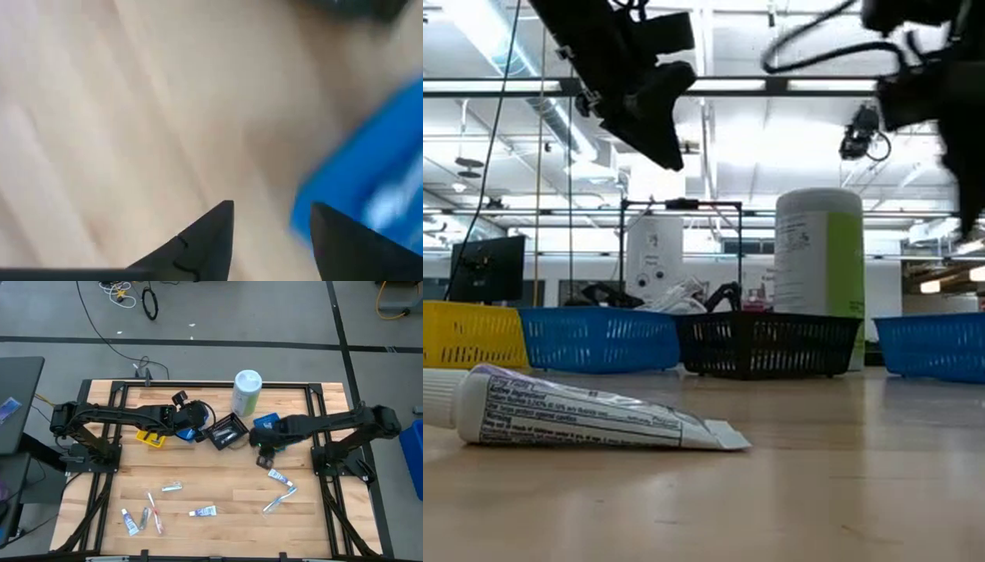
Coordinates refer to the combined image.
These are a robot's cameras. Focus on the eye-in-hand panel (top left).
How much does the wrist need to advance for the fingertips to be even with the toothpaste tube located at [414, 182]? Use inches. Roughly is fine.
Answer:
~4 inches.
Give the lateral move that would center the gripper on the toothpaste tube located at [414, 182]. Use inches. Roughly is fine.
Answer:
4 inches to the right.
